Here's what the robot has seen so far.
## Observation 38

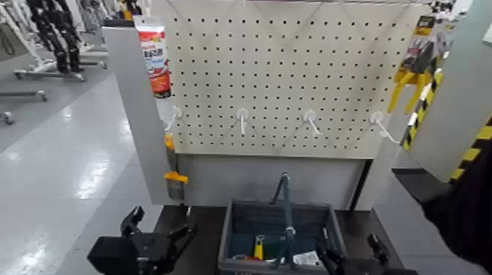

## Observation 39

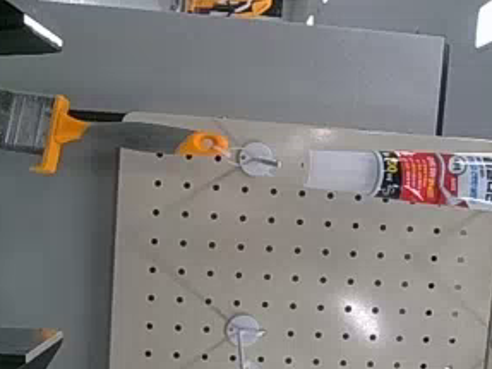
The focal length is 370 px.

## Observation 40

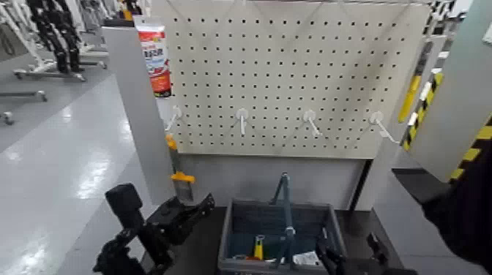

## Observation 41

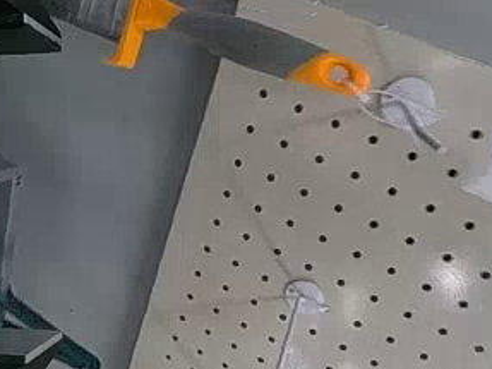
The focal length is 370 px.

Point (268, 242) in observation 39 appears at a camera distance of 15 inches.
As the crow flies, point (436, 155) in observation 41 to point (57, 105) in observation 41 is 13 inches.
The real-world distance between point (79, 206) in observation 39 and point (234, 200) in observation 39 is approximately 6 inches.
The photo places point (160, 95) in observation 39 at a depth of 15 inches.
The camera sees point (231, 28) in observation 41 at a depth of 6 inches.
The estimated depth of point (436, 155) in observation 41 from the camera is 10 inches.
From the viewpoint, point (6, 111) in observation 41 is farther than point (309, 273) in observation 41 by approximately 3 inches.
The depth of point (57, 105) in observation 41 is 14 inches.
